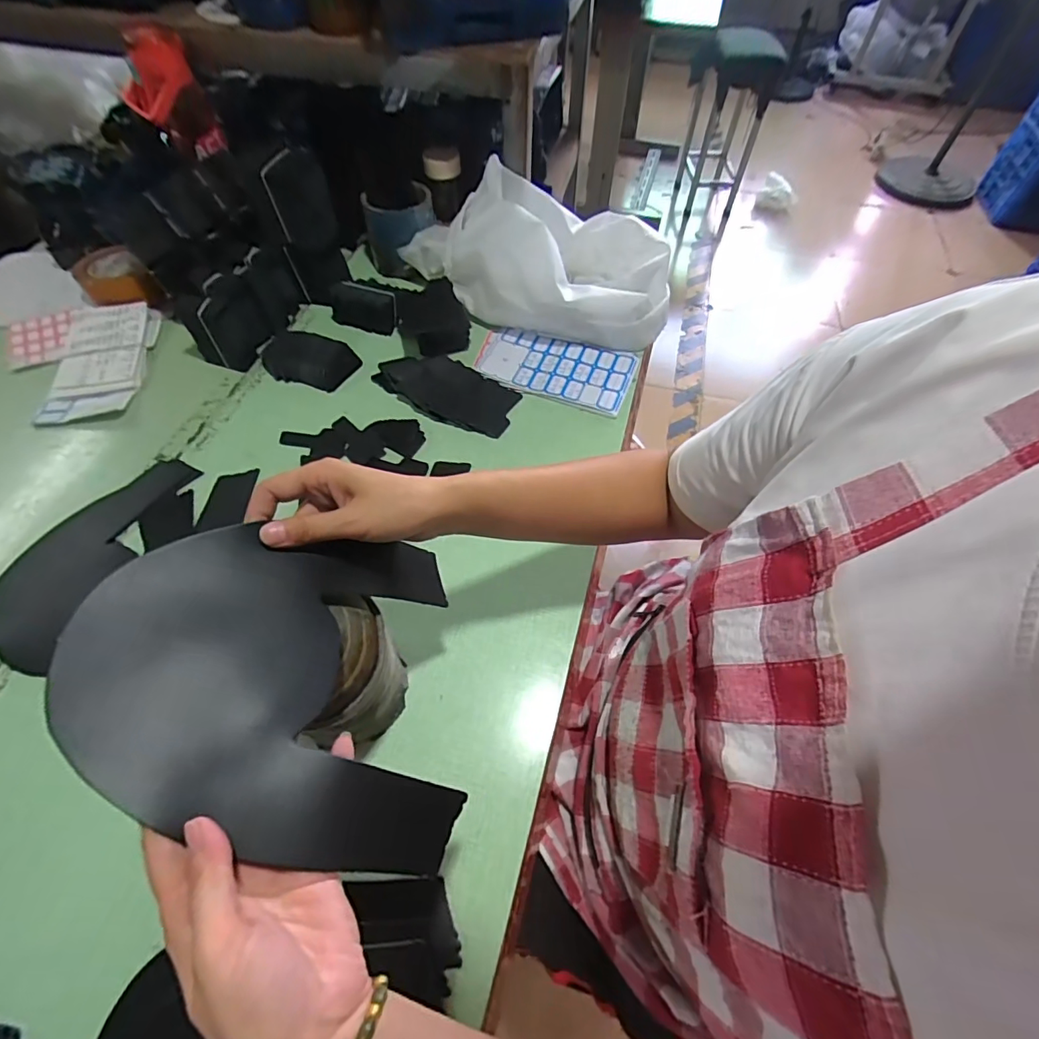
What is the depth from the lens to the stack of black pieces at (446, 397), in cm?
67.5
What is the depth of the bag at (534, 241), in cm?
73.9
